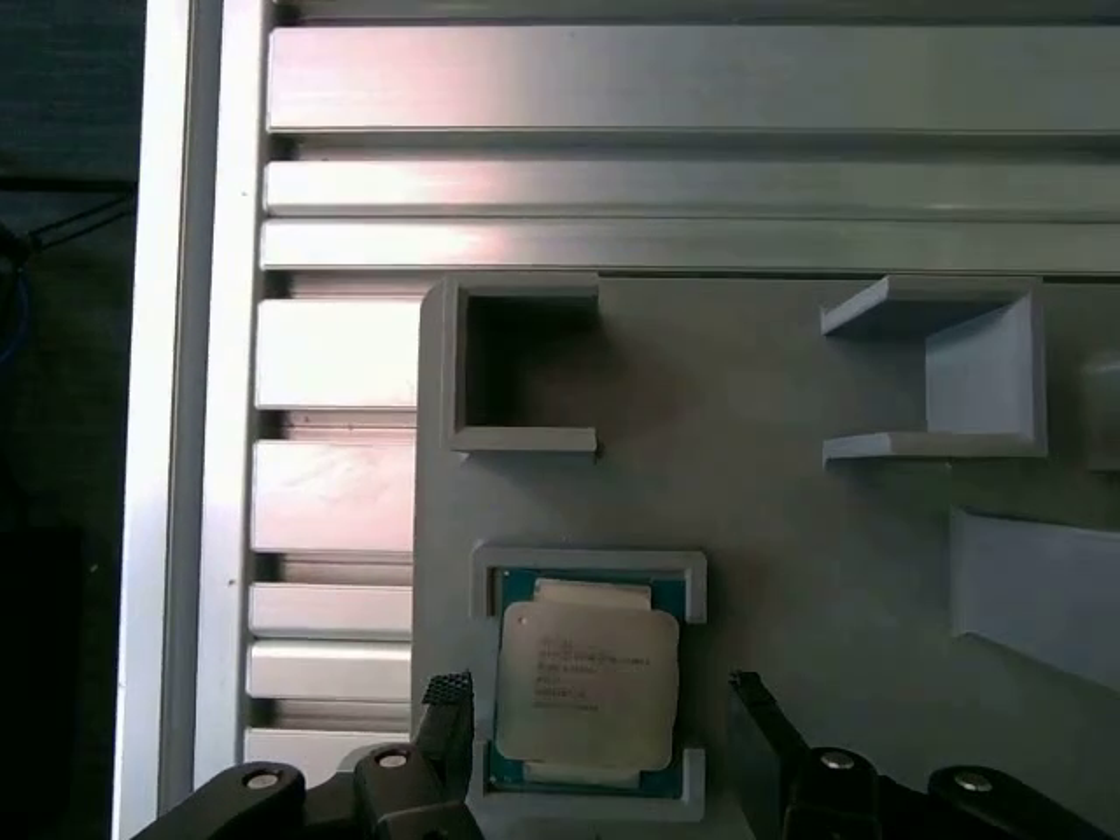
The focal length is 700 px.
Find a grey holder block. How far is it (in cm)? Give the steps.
Location: (977, 324)
Edges: (931, 277), (935, 457)
Span in pixels = √((935 − 931)² + (457 − 277)²) = 180 px
Real span ≈ 3.9 cm
Depth = focal length × real span ÷ span in pixels = 700 × 3.9 ÷ 180 = 15.2 cm
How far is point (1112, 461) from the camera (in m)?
0.17
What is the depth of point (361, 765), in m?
0.10
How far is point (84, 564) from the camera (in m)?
1.04
